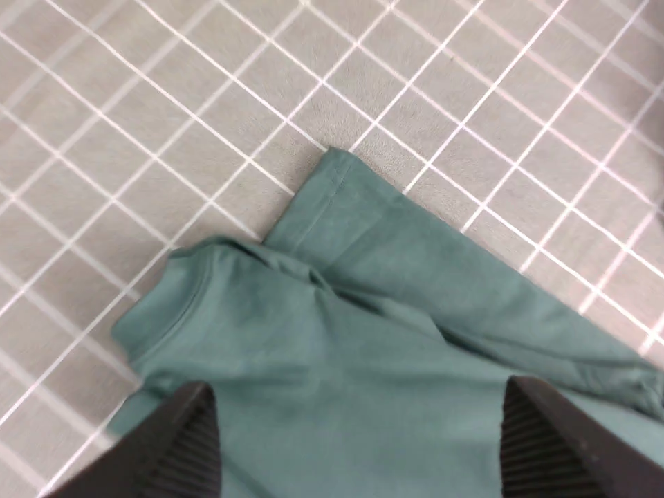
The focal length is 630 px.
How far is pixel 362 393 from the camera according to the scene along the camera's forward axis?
35.7 centimetres

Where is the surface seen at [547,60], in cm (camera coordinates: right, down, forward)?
(14.6, -12.7, 42.6)

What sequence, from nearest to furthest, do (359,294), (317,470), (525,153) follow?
1. (317,470)
2. (359,294)
3. (525,153)

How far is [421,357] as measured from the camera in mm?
351

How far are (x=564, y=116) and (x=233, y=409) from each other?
28.4 centimetres

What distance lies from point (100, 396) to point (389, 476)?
0.17m

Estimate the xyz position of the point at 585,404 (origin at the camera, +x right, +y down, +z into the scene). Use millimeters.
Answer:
(142, 87, 350)

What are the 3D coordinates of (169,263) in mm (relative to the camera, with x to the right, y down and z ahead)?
(-91, 8, 352)

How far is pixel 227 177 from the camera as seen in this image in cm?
39.5

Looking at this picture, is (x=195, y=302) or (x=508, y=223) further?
(x=508, y=223)

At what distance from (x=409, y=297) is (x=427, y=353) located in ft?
0.15

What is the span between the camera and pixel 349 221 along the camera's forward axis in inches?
15.29

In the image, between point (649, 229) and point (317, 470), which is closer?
point (317, 470)

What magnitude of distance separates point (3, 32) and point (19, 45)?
0.01m

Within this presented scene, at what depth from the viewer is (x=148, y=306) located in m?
0.33

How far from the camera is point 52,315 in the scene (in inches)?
14.72

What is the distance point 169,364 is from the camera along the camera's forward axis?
0.33 m

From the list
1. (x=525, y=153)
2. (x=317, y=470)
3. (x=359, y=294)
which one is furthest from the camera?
(x=525, y=153)

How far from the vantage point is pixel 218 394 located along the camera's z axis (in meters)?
0.34

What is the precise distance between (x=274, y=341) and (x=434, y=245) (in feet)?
0.38

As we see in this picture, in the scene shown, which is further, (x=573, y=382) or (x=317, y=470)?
(x=573, y=382)

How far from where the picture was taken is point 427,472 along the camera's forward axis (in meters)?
0.34

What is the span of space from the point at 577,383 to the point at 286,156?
22.6cm
